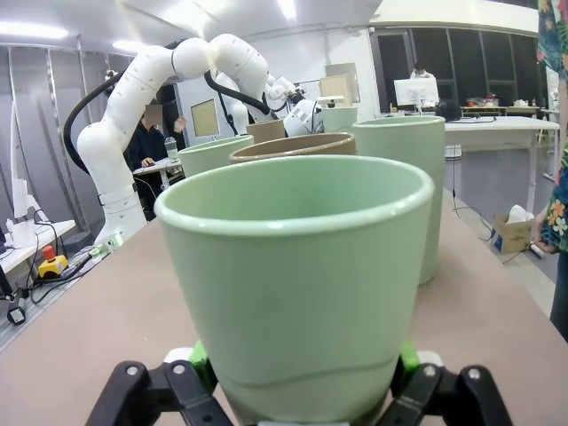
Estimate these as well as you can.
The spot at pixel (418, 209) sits 2.6 inches from the camera.
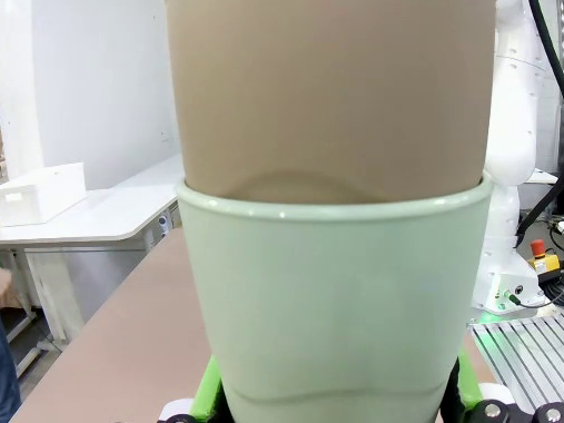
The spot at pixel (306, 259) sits 2.9 inches from the camera.
